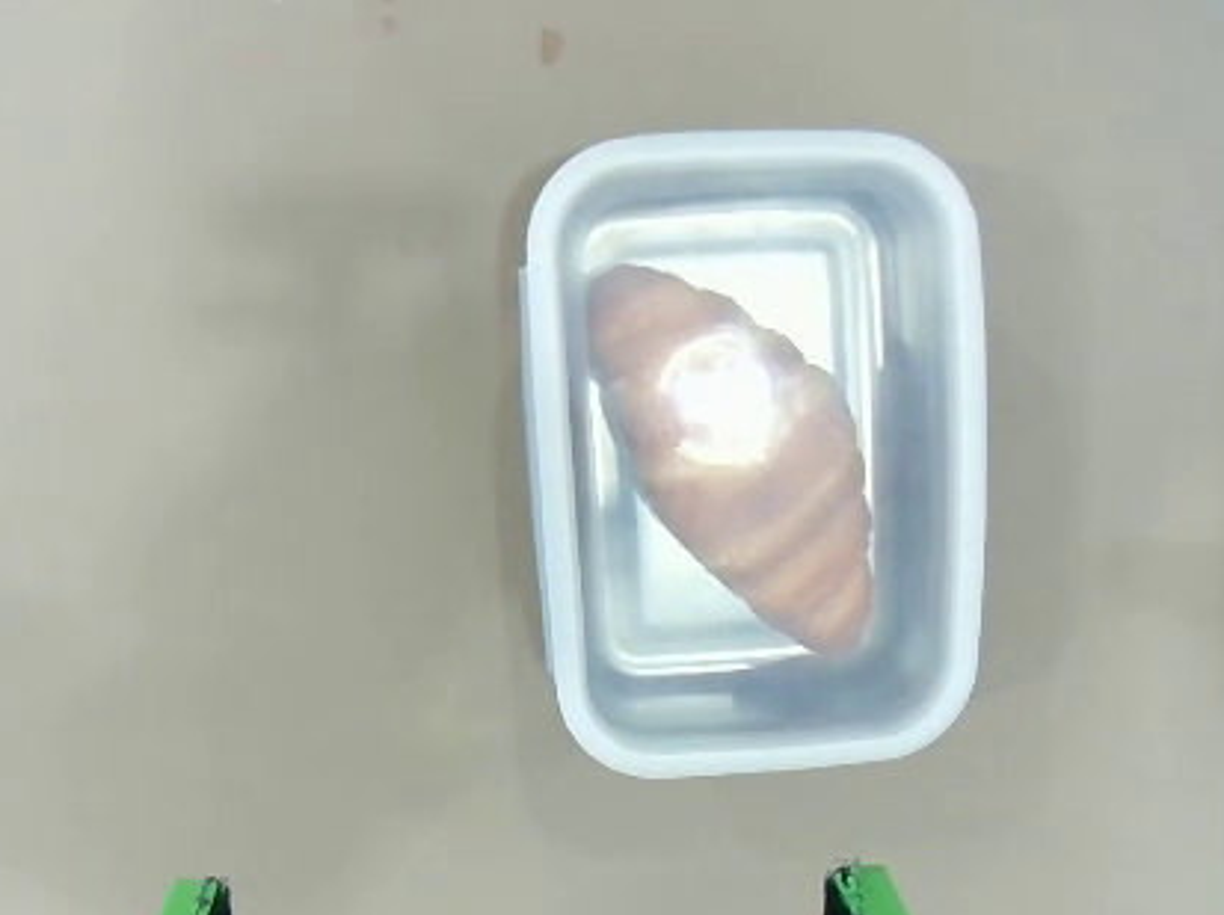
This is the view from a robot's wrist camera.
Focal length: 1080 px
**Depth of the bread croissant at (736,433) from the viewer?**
Approximately 310 mm

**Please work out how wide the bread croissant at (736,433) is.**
Approximately 67 mm

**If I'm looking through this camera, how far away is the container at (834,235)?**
Approximately 335 mm

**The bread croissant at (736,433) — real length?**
Approximately 126 mm

